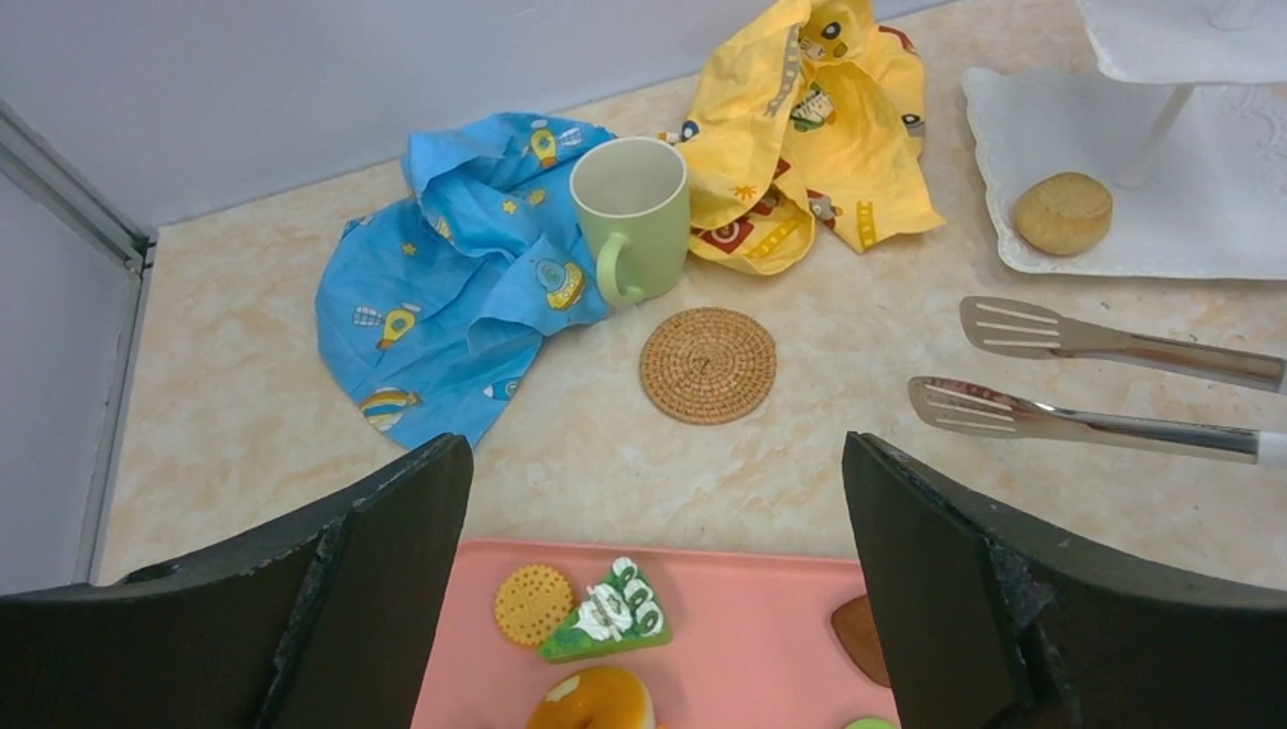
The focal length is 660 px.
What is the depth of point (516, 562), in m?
0.41
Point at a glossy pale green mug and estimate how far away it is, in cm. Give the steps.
Location: (632, 173)
Edges: (617, 141), (662, 292)
Size in the image = √((662 - 617)² + (292 - 141)²) = 158 px
Actual size ≈ 11.5 cm
Depth = focal length · actual size / size in the image = 660 · 11.5 / 158 = 48.0 cm
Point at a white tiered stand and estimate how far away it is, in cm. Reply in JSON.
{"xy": [1167, 125], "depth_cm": 48.7}
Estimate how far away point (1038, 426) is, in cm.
31.9
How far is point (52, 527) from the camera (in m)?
0.49
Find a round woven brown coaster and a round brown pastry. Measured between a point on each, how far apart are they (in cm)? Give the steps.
Round woven brown coaster: pixel (708, 363), depth ≈ 47.4 cm
Round brown pastry: pixel (1066, 205), depth ≈ 47.2 cm
Gap across the image ≈ 28.5 cm
Depth gap = 47.4 - 47.2 = 0.2 cm
Total distance = √(gap across the image² + depth gap²) = √(28.5² + 0.2²) = 28.5 cm
